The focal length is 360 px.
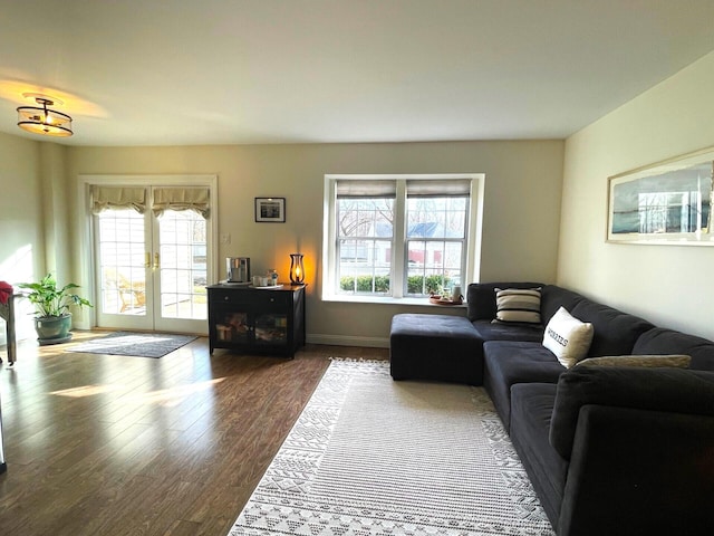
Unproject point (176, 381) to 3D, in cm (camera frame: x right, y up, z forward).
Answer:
(-160, -100, 316)

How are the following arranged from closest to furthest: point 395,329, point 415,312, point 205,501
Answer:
point 205,501 < point 395,329 < point 415,312

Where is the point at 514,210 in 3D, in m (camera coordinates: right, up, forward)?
(1.74, 0.63, 3.94)

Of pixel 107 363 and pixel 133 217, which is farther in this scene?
pixel 133 217

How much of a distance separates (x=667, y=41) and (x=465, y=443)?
2533 mm

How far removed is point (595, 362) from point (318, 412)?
1831 millimetres

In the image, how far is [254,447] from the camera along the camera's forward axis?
87.0 inches

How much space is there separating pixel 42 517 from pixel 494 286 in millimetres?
3757

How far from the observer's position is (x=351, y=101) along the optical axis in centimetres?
278

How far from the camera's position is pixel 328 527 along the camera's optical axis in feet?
5.30

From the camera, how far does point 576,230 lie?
138 inches

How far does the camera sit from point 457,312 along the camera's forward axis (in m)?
4.11

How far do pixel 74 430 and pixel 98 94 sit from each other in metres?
2.43

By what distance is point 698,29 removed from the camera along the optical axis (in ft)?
5.80

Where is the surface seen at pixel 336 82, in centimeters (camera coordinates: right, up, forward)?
(-14, 127, 244)

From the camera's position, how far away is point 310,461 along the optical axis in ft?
6.81

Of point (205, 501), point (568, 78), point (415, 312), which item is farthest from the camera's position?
point (415, 312)

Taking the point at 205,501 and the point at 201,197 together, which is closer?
the point at 205,501

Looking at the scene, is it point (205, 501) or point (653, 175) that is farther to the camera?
point (653, 175)

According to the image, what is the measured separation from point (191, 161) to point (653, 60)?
4.41m

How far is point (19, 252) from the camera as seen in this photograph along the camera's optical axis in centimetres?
416

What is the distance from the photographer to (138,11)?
1.69 metres

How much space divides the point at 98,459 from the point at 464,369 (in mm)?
2660
